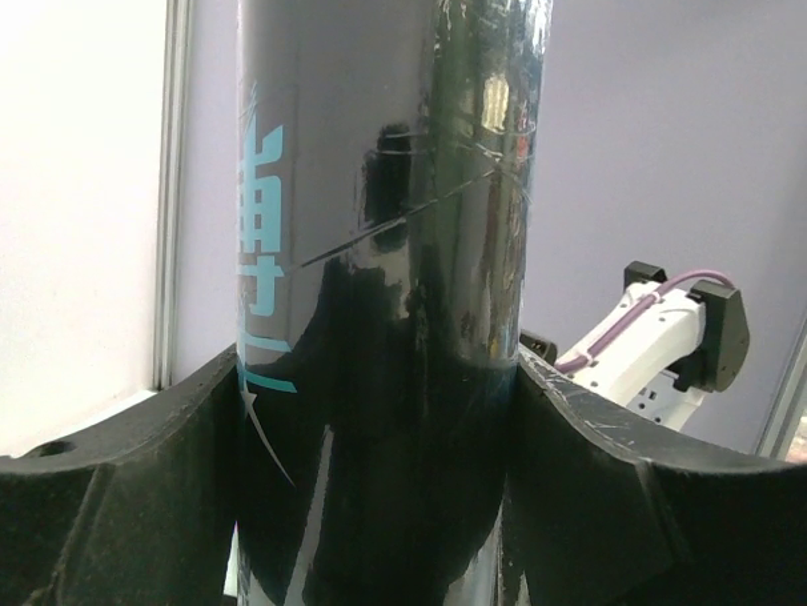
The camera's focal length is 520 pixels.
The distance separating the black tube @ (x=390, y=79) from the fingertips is 8.0 cm.
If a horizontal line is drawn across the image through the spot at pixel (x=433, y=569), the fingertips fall above it.
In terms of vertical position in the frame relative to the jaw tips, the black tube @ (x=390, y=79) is further up.
